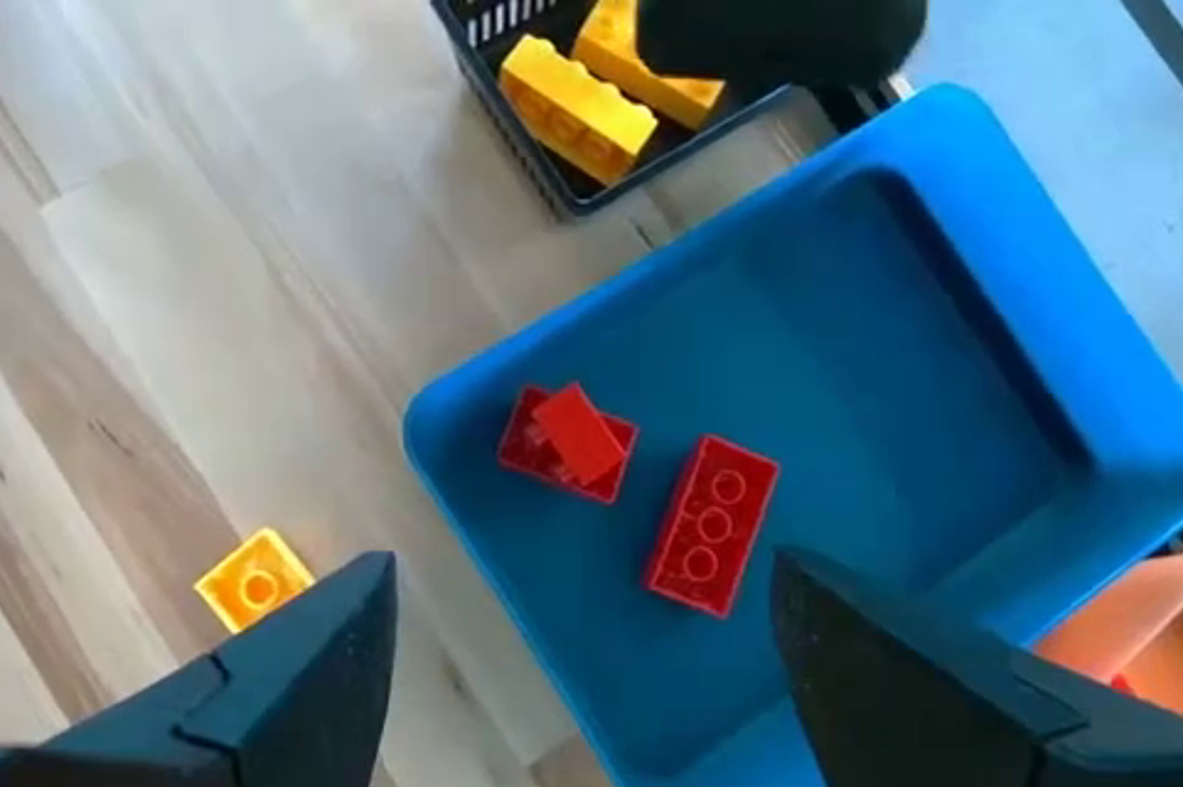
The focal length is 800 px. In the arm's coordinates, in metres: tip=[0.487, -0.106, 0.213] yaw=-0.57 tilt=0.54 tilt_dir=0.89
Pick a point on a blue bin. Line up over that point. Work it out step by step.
Blue bin: at (1093, 421)
Going straight down, the gripper lands at: (513, 584)
Gap right in the image ≈ 0.251 m
Gap up in the image ≈ 0.070 m
Image right, in the arm's axes = (cos(yaw), sin(yaw)) = (cos(-0.57), sin(-0.57)) = (0.842, -0.540)
Image up, in the arm's axes = (-sin(yaw), cos(yaw)) = (0.540, 0.842)
Move = gap right * image right + gap up * image up = 0.251 * (0.842, -0.540) + 0.070 * (0.540, 0.842) = (0.249, -0.077) m
Goal = tip + move = (0.487, -0.106) + (0.249, -0.077) = (0.736, -0.183) m
Distance to move = sqrt(0.249^2 + (-0.077)^2) = 0.261 m
Already lined up (within 0.02 m)? 0.261 >= 0.02, so no
